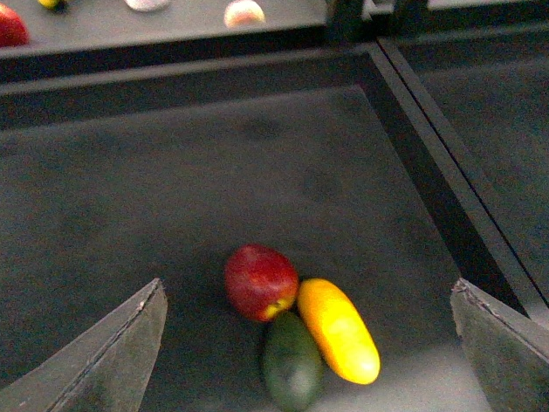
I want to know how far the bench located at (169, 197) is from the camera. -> about 51.4 centimetres
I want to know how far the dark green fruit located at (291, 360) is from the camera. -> about 33.4 centimetres
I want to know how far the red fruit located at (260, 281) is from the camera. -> about 36.9 centimetres
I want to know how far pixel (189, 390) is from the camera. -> about 36.3 centimetres
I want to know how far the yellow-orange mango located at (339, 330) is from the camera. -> about 35.0 centimetres
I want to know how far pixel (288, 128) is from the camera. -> about 59.8 centimetres
